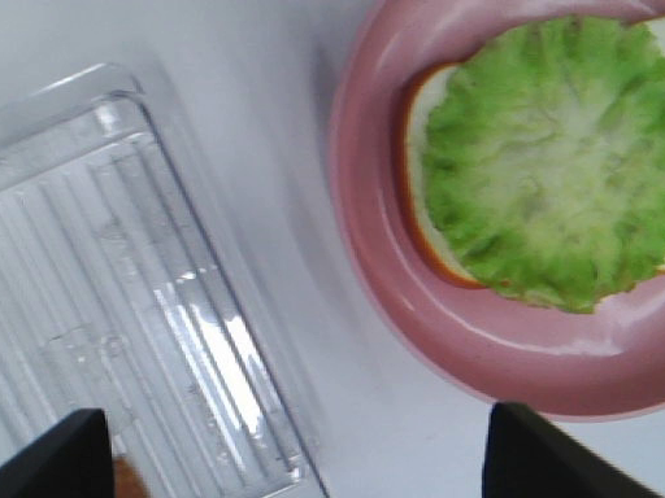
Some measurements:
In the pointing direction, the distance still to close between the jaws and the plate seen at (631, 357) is 15.3 cm.
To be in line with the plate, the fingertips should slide 15.1 cm to the right.
